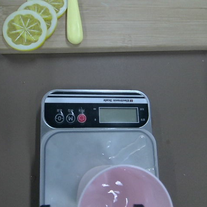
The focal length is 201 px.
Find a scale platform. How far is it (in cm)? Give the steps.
Pixel: (68, 160)
Edges: (40, 148), (156, 148)
Span in the image = 156 - 40 = 116 px
True span: about 14.2 cm
Distance = focal length * true span / span in the image = 201 * 14.2 / 116 = 24.6 cm
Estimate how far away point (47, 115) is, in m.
0.259
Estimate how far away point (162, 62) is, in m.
0.313
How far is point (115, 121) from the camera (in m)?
0.267
